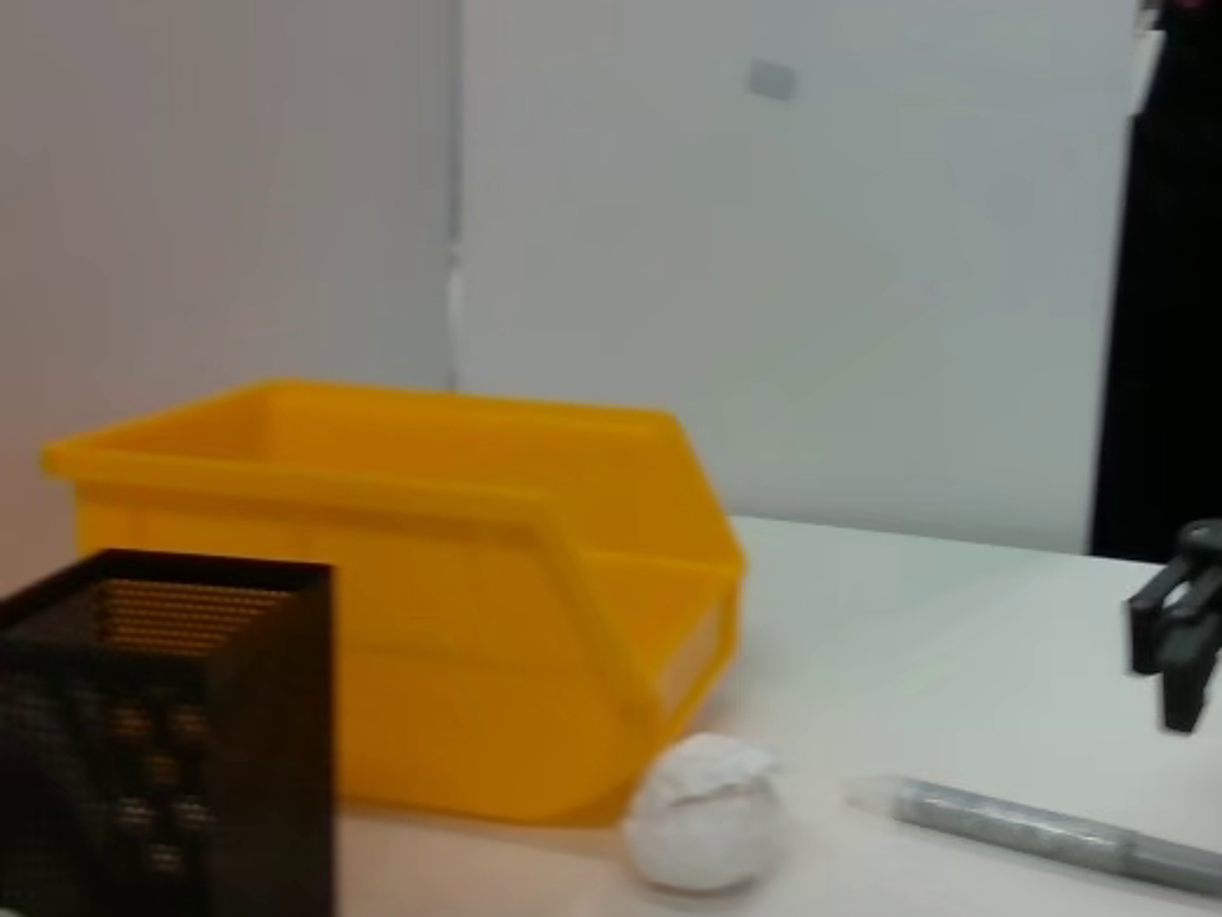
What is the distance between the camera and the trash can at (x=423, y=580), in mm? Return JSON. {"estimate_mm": 465}
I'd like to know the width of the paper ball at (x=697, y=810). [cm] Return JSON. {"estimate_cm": 5.0}
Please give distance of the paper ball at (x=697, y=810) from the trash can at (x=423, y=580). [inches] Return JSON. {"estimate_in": 4.5}
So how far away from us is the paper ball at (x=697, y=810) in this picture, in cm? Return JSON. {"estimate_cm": 43.6}
